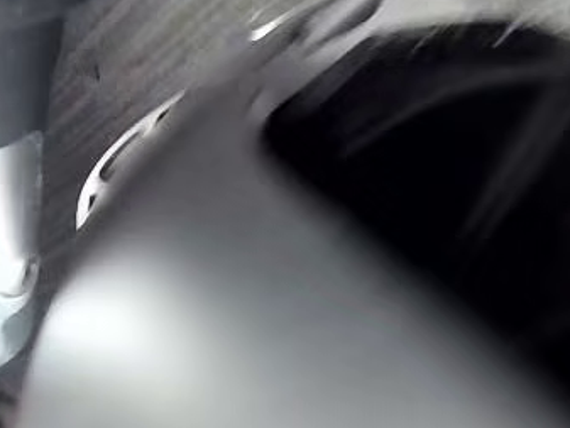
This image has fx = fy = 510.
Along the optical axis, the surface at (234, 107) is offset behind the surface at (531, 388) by 6.4 centimetres.
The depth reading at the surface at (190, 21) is 69.2 centimetres.
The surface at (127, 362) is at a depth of 8.5 centimetres.
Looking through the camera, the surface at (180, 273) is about 9.6 centimetres away.
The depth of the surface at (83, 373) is 8.6 centimetres.
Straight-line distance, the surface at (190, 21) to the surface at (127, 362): 68.3 centimetres.
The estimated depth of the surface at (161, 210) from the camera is 11.0 centimetres.
